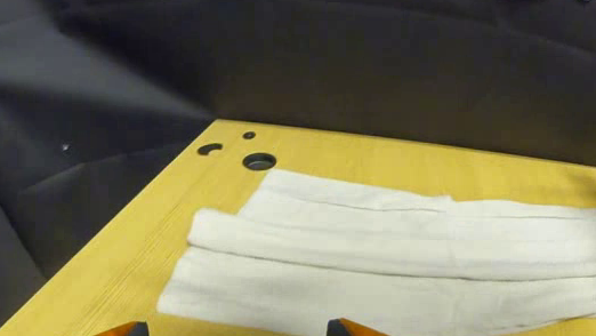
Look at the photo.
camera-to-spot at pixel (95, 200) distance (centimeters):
67
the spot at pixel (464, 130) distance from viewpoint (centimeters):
59
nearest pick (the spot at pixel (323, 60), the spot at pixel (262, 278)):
spot at pixel (262, 278)
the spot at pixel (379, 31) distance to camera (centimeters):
48
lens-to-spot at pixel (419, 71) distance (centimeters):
52
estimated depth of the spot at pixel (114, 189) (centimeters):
68
